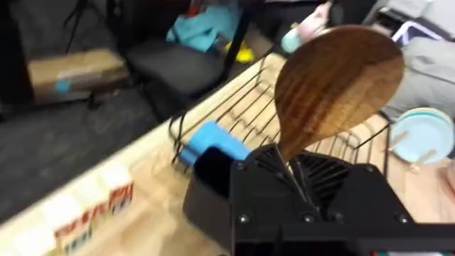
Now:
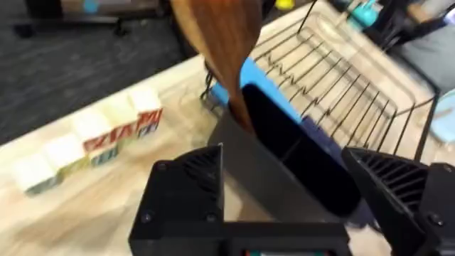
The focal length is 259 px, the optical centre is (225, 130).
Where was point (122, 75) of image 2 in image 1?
[99, 145]
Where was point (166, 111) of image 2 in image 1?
[140, 181]
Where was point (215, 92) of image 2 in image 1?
[184, 156]
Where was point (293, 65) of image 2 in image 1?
[256, 116]
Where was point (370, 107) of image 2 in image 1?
[335, 141]
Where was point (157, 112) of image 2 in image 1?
[128, 186]
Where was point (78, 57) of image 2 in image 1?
[53, 135]
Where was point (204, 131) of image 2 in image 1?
[179, 194]
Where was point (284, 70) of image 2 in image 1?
[247, 122]
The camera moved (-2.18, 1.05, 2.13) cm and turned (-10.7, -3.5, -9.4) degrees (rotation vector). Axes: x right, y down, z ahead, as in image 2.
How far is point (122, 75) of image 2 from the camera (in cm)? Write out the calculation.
In image 1: (99, 145)
Lens distortion: small
With the camera's turn undone = (99, 145) rotated by (10.7, 3.5, 9.4) degrees = (120, 78)
Parallax in y = 78 - 75 = 3 px, too small to triangulate
Depth by eye ≈ 138.8 cm
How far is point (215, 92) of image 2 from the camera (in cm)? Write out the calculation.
In image 1: (184, 156)
Lens distortion: small
With the camera's turn undone = (184, 156) rotated by (10.7, 3.5, 9.4) degrees = (200, 102)
Parallax in x = 200 - 215 = -15 px
Pixels from centre = 200 - 225 = -25 px
Depth = (focal length · move right - pixels from centre · move ahead) / parallax = (259 · (-2.18) - (-25) · 2.13) / (-15) = (-564.62 - (-53.25)) / (-15) = -511.37 / (-15) = 34.1 cm
